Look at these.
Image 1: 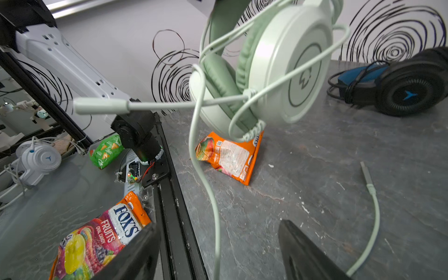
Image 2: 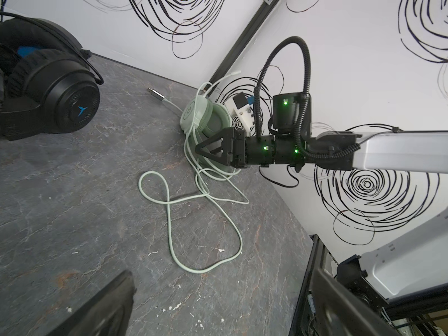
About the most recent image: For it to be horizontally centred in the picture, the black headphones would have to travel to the right.
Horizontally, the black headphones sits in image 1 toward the right.
